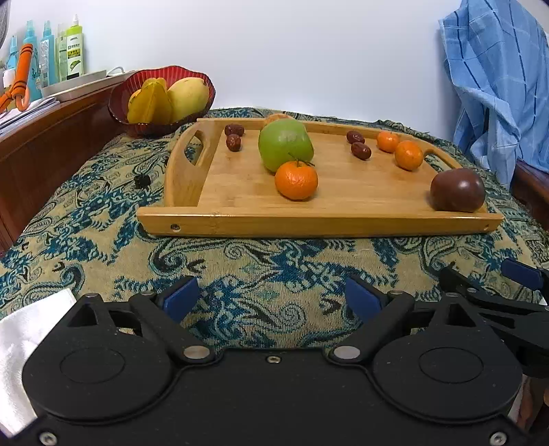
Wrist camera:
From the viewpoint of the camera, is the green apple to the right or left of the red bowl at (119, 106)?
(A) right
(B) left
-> A
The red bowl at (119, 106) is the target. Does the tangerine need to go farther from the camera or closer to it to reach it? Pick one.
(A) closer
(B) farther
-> B
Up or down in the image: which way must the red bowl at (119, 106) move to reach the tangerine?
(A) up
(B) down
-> B
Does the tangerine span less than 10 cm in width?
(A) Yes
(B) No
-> A
